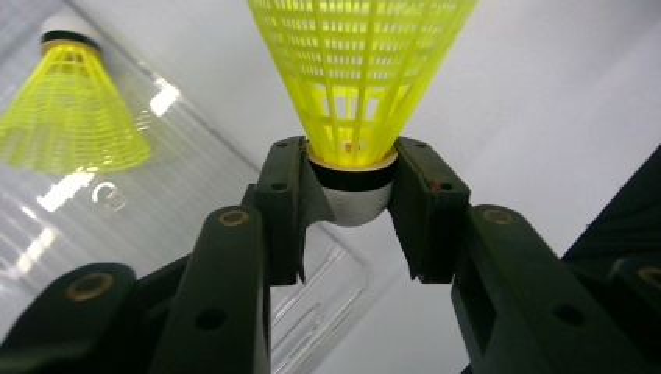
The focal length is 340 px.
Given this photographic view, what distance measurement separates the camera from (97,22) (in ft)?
0.653

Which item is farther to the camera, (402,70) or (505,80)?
(505,80)

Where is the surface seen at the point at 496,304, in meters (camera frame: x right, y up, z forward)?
(0.030, -0.021, 0.061)

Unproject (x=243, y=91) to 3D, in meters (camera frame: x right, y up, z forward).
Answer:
(-0.054, 0.060, 0.210)

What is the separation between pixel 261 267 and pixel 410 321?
193mm

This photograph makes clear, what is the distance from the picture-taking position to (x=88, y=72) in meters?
0.171

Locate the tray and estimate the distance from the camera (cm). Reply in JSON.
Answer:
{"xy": [339, 290], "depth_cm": 22.2}

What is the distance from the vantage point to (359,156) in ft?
0.313

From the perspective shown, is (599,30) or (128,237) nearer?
(128,237)

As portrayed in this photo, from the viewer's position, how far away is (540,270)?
6.1 centimetres

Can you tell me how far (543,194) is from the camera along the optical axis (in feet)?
0.771

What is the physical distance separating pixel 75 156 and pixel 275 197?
0.548 ft

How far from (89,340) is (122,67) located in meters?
0.203

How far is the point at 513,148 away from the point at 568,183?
0.048 meters

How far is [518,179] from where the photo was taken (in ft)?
0.763

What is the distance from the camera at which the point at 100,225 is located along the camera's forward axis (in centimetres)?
20.3

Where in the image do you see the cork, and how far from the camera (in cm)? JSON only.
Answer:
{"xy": [354, 190], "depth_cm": 9.8}

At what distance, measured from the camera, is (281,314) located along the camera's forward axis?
0.713 ft

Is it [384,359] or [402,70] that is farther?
[384,359]
